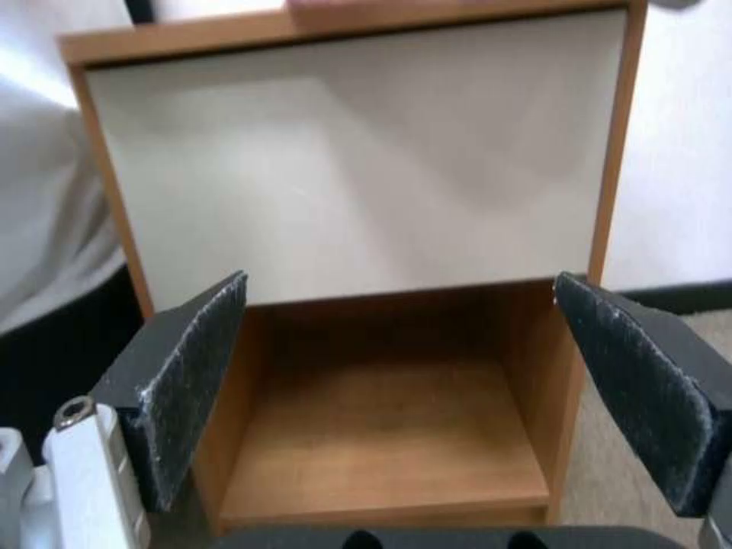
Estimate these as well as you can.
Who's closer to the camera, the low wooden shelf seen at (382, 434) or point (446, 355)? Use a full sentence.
From the camera's viewpoint, the closer of the low wooden shelf seen at (382, 434) and point (446, 355) is the low wooden shelf seen at (382, 434).
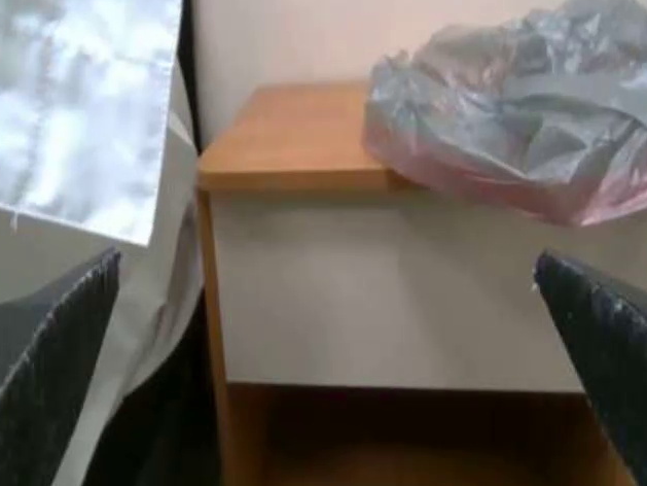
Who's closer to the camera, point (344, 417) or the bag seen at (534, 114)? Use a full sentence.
From the camera's viewpoint, the closer of point (344, 417) and the bag seen at (534, 114) is the bag seen at (534, 114).
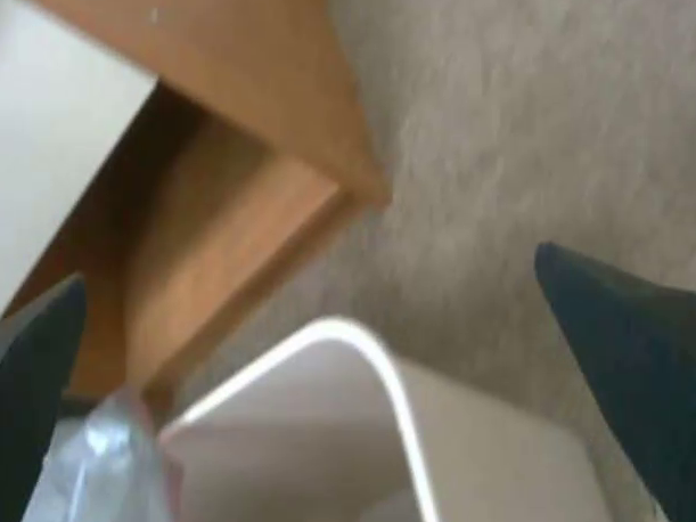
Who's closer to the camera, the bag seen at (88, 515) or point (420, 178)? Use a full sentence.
From the camera's viewpoint, the closer of the bag seen at (88, 515) and point (420, 178) is the bag seen at (88, 515).
